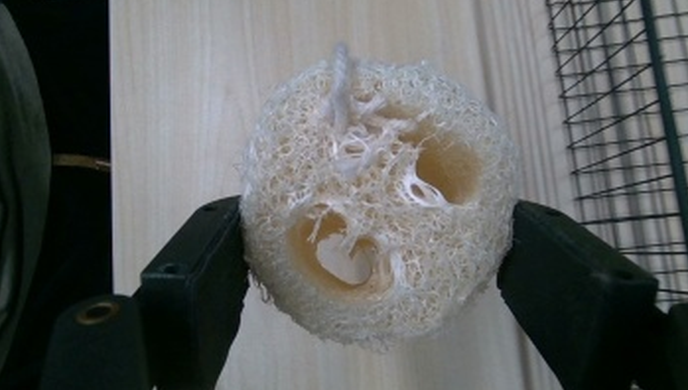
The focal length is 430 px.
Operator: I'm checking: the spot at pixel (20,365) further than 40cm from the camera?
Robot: no
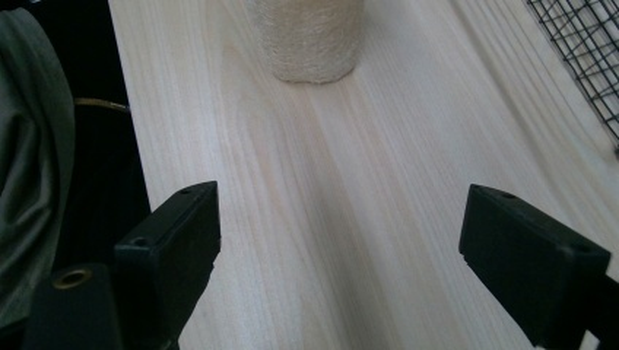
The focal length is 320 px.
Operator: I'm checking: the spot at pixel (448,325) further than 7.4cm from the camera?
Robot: yes
